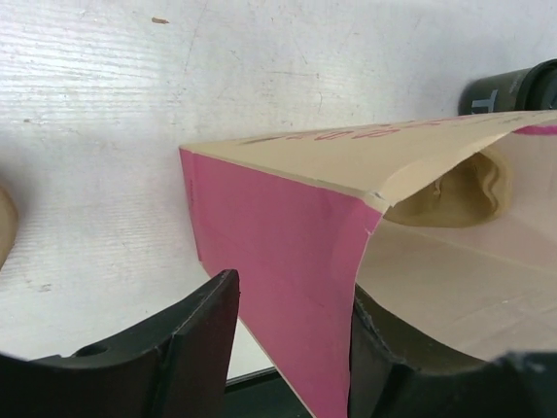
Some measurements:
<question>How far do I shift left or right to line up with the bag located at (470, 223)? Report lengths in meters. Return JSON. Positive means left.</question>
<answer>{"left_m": -0.130}</answer>
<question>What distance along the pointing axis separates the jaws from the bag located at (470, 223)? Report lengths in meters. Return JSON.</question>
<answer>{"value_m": 0.106}</answer>
